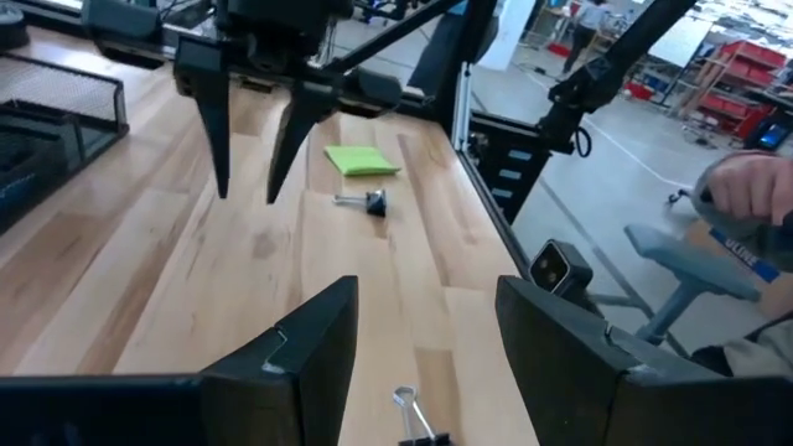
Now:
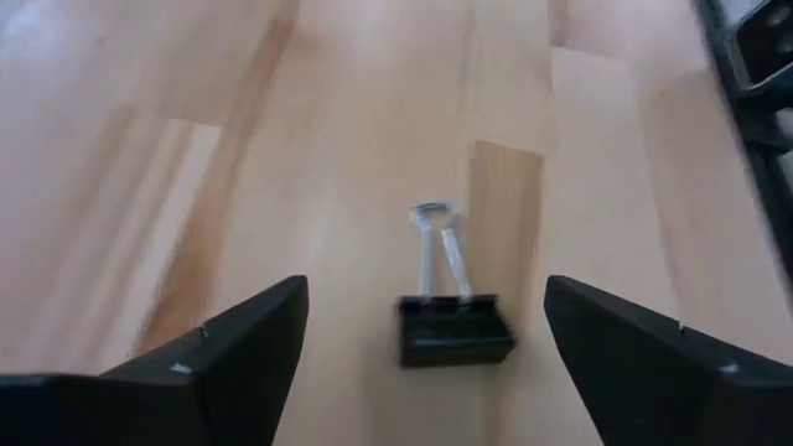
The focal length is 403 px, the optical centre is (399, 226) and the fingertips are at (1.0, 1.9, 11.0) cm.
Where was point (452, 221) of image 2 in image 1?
[415, 397]
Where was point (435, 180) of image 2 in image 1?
[400, 372]
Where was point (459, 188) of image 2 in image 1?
[414, 377]
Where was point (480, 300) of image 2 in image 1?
[440, 437]
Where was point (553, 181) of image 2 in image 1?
[460, 365]
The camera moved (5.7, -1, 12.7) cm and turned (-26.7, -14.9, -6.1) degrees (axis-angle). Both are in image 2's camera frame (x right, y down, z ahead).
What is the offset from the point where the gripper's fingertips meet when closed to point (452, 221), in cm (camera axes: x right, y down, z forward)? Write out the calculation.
In image 1: (415, 397)
Lens distortion: small
Corrected for the turn = (415, 397) rotated by (26.7, 14.9, 6.1) degrees = (511, 208)
Parallax in x = 511 − 452 = 59 px
Pixels from centre = 511 − 399 = 112 px
Depth = (focal length × move right − pixels from centre × move ahead) ÷ parallax = (403 × 5.7 − 112 × 12.7) ÷ 59 = (2297.1 − 1422.4) ÷ 59 = 874.7 ÷ 59 = 14.8 cm
Right of the camera = (x − centre x) × depth ÷ focal length = (452 − 399) × 14.8 ÷ 403 = 1.9 cm
Down from the camera = (y − centre y) × depth ÷ focal length = (221 − 226) × 14.8 ÷ 403 = -0.2 cm
Offset = (right, down, depth) − fingertips = (1.9, -0.2, 14.8) − (1.0, 1.9, 11.0) = (0.9, -2.1, 3.8) cm
Between the fingers? no
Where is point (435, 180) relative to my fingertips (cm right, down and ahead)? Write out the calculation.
In image 1: (400, 372)
Lens distortion: small
Corrected for the turn = (400, 372) rotated by (26.7, 14.9, 6.1) degrees = (501, 184)
Parallax in x = 501 − 435 = 66 px
Pixels from centre = 501 − 399 = 102 px
Depth = (focal length × move right − pixels from centre × move ahead) ÷ parallax = (403 × 5.7 − 102 × 12.7) ÷ 66 = (2297.1 − 1295.4) ÷ 66 = 1001.7 ÷ 66 = 15.2 cm
Right of the camera = (x − centre x) × depth ÷ focal length = (435 − 399) × 15.2 ÷ 403 = 1.4 cm
Down from the camera = (y − centre y) × depth ÷ focal length = (180 − 226) × 15.2 ÷ 403 = -1.7 cm
Offset = (right, down, depth) − fingertips = (1.4, -1.7, 15.2) − (1.0, 1.9, 11.0) = (0.4, -3.6, 4.2) cm
Between the fingers? no
